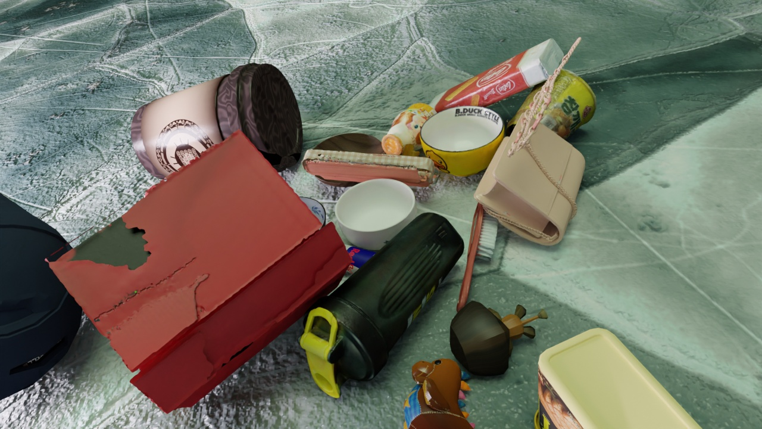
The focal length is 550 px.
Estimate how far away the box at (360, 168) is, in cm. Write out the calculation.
Opposite edges: (301, 163), (435, 172)
Physical size across the view ≈ 18.4 cm
Size in the image = √((435 − 301)² + (172 − 163)²) = 134 px
Distance from the camera = focal length × physical size / size in the image = 550 × 18.4 / 134 = 75.5 cm
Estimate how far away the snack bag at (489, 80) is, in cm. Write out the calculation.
Opposite edges: (435, 111), (561, 49)
Physical size across the view ≈ 21.3 cm
Size in the image = √((561 − 435)² + (111 − 49)²) = 140 px
Distance from the camera = focal length × physical size / size in the image = 550 × 21.3 / 140 = 83.7 cm
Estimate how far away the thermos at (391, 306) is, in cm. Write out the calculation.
Opposite edges: (310, 373), (463, 242)
Physical size across the view ≈ 21.7 cm
Size in the image = √((463 − 310)² + (373 − 242)²) = 201 px
Distance from the camera = focal length × physical size / size in the image = 550 × 21.7 / 201 = 59.4 cm
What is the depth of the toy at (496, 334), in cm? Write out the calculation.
Opposite edges: (453, 318), (546, 318)
Physical size across the view ≈ 9.4 cm
Size in the image = 546 − 453 = 93 px
Distance from the camera = focal length × physical size / size in the image = 550 × 9.4 / 93 = 55.6 cm
